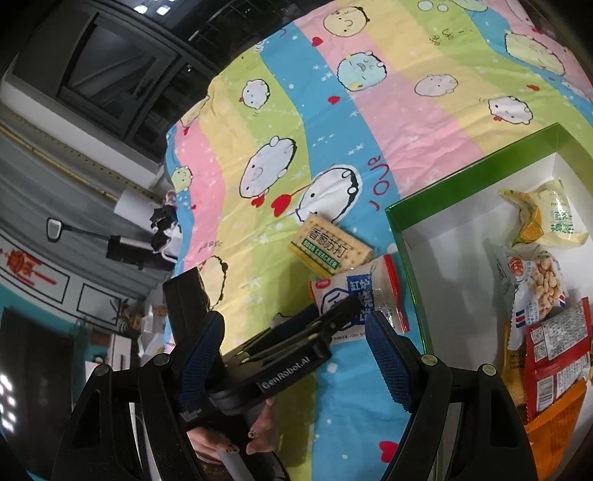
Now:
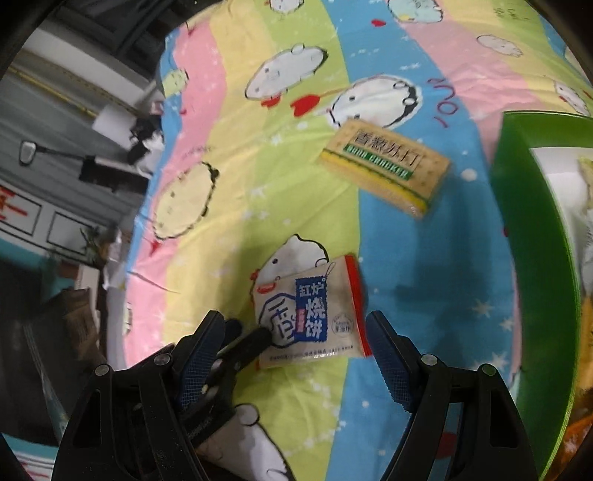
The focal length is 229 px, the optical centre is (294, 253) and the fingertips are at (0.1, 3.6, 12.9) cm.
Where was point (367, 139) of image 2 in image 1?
[317, 234]
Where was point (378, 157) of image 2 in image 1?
[320, 250]
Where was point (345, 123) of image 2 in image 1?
[307, 219]
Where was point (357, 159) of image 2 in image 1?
[309, 251]
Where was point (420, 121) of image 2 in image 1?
[358, 208]
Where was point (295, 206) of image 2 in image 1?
[279, 292]
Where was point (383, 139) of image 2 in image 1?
[327, 234]
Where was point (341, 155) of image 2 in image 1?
[300, 248]
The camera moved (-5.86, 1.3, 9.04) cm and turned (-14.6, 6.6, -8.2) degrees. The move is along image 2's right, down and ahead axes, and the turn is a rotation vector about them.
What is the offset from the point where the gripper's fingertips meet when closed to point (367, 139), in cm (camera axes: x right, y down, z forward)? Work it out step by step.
In image 1: (317, 234)
Lens distortion: too large to triangulate
Estimated depth: about 16.6 cm
Right of the camera: about 6.1 cm
Down from the camera: about -9.5 cm
Offset = (right, down, depth) - fingertips = (6.1, -9.5, 16.6) - (0.1, 3.6, 12.9) = (6.0, -13.1, 3.7) cm
Between the fingers? no
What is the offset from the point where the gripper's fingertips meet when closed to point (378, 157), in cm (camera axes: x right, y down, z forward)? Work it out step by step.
In image 1: (320, 250)
Lens distortion: too large to triangulate
Estimated depth: about 15.7 cm
Right of the camera: about 6.5 cm
Down from the camera: about -7.4 cm
Offset = (right, down, depth) - fingertips = (6.5, -7.4, 15.7) - (0.1, 3.6, 12.9) = (6.4, -11.0, 2.8) cm
Between the fingers? no
